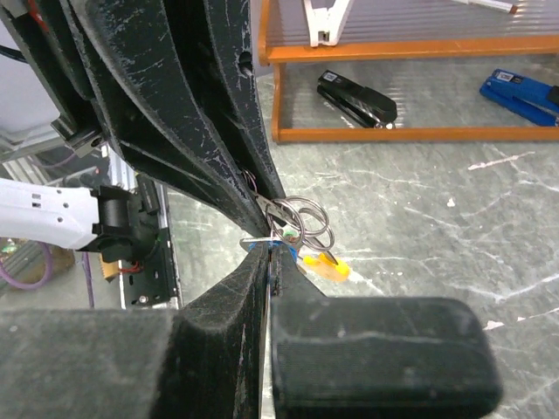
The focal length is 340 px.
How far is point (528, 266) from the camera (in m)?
0.480
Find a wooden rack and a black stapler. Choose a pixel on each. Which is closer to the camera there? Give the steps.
Wooden rack: pixel (276, 54), depth ~ 45.1 cm
Black stapler: pixel (373, 109), depth ~ 53.0 cm
Compare the depths: 45.1 < 53.0
Closer to the camera: wooden rack
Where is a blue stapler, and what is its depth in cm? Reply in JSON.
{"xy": [530, 98], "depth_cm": 51.9}
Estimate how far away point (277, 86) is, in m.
0.575
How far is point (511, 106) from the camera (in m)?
0.548
